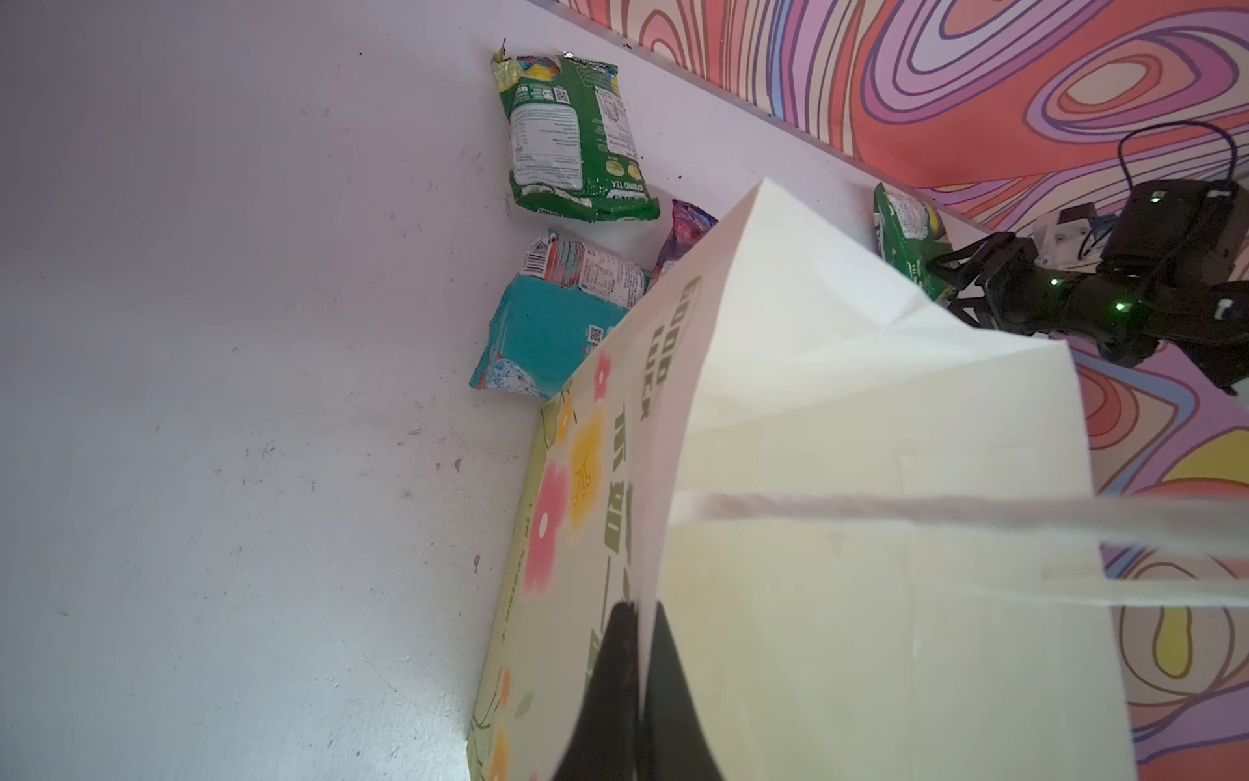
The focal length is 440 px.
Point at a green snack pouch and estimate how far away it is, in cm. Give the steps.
Location: (574, 177)
Opposite edges: (562, 55), (589, 220)
Span in pixels = √((589 − 562)² + (220 − 55)²) = 167 px
Actual span ≈ 13.8 cm
Distance = focal length × actual span ÷ span in pixels = 440 × 13.8 ÷ 167 = 36.4 cm
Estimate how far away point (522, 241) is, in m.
0.357
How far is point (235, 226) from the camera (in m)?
0.282
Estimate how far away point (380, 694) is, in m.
0.261
